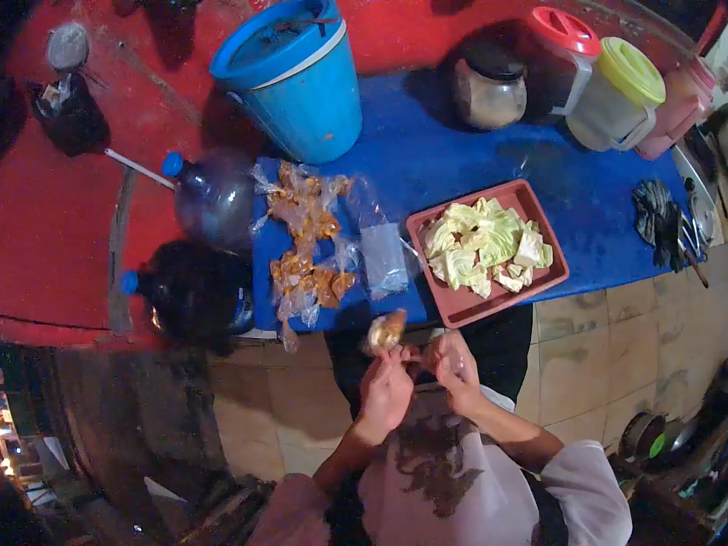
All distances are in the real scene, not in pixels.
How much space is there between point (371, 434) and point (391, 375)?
9.1 cm

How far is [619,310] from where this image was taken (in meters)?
0.824

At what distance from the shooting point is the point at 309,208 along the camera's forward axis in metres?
0.509

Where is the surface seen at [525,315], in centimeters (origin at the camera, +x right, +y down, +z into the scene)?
(37.1, 10.1, 56.6)

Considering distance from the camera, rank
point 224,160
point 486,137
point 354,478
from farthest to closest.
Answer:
point 224,160 > point 486,137 > point 354,478

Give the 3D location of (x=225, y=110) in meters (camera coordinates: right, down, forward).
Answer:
(-0.411, -0.465, 0.645)

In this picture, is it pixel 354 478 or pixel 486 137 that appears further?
pixel 486 137

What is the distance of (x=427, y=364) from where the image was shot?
13.39 inches

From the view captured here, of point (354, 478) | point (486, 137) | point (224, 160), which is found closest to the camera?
point (354, 478)

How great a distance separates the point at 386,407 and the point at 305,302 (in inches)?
9.64

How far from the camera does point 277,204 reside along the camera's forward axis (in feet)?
1.739

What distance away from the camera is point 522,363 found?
553 millimetres

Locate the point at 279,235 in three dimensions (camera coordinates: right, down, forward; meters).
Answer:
(-0.167, -0.072, 0.534)

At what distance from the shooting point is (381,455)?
0.337 meters

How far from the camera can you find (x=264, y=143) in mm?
616

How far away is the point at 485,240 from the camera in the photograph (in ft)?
1.449

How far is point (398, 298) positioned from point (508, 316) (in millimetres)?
290

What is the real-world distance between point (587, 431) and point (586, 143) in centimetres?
128.1

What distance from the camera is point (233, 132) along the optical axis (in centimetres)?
65.6

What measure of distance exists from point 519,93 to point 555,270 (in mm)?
336

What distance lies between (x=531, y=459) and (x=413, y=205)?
1.642ft

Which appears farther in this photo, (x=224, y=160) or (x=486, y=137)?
(x=224, y=160)
